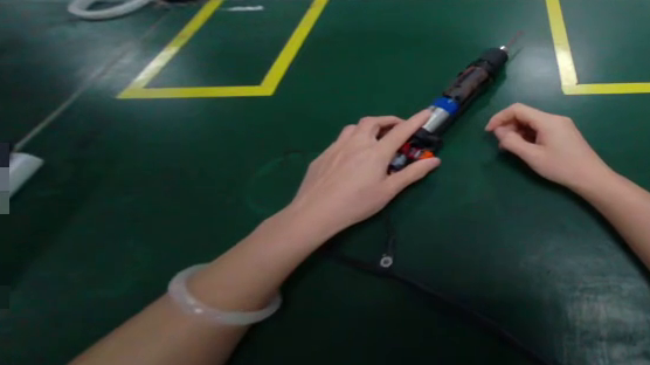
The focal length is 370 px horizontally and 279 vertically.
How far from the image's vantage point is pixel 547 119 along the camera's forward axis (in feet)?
0.92

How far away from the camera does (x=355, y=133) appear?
0.37 metres

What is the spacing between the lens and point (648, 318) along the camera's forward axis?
24.2 centimetres

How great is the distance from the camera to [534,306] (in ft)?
0.93

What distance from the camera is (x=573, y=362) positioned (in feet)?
0.85
